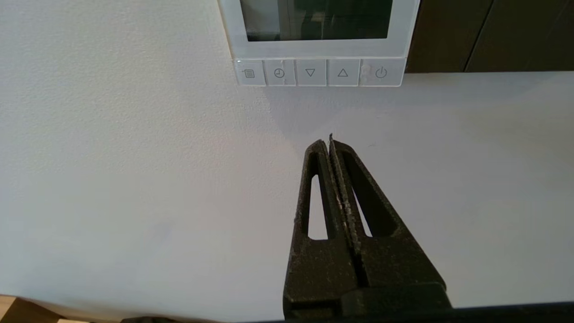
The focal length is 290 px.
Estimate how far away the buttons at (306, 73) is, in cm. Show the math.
Actual size ≈ 1.5 cm
Edge pixels: (296, 73), (326, 73)
Size in the image = 326 - 296 = 30 px
Distance = focal length × actual size / size in the image = 290 × 1.5 / 30 = 14.5 cm
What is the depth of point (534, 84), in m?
0.156
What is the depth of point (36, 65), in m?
0.185
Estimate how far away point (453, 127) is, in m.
0.181
